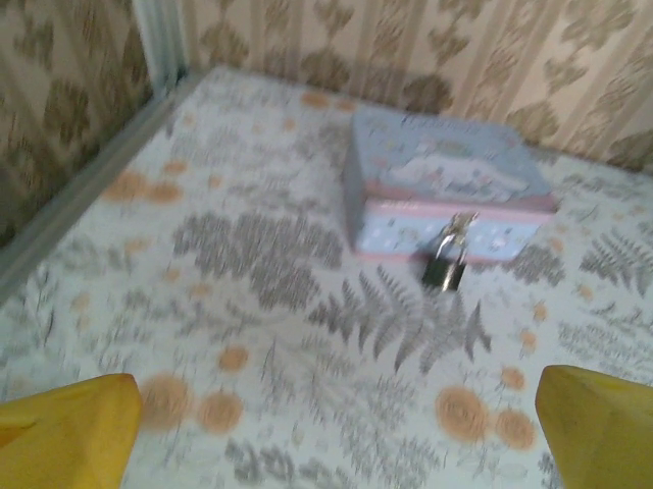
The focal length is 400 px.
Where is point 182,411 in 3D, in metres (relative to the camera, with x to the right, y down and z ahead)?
(-0.101, 0.114, 0.270)

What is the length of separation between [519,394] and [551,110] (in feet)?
1.220

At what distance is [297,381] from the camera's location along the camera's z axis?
0.294 meters

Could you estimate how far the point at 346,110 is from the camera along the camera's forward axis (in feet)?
1.719

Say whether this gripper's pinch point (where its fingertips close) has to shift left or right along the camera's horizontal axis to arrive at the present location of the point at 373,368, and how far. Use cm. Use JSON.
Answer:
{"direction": "right", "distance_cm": 3.2}

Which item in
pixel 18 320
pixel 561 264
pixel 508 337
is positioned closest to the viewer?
pixel 18 320

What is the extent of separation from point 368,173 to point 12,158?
1.091 ft

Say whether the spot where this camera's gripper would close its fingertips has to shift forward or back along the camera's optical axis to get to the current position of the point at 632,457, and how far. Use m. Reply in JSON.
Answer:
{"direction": "back", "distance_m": 0.028}

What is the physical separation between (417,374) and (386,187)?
15.0 cm

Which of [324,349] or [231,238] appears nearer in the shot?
[324,349]

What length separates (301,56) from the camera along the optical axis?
20.68 inches

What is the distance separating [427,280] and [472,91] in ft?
0.954

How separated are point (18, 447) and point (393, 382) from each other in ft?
0.885

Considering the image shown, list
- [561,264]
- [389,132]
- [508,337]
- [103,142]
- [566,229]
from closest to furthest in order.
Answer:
[508,337] < [389,132] < [561,264] < [566,229] < [103,142]

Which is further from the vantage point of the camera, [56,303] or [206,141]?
[206,141]

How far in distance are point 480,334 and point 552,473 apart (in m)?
0.109

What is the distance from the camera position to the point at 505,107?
0.513m

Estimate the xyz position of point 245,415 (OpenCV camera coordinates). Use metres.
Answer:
(-0.059, 0.118, 0.274)

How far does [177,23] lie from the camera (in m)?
0.515

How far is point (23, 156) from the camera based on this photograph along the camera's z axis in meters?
0.379

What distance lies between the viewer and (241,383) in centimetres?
28.7

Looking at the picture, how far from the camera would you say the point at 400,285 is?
0.360 meters

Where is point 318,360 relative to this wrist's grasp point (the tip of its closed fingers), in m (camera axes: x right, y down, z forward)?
(-0.010, 0.054, 0.213)

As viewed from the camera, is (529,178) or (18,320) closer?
(18,320)

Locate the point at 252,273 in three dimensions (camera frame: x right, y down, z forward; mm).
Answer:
(-68, 25, 347)

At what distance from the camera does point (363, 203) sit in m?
0.323

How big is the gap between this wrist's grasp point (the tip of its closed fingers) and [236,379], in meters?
0.216
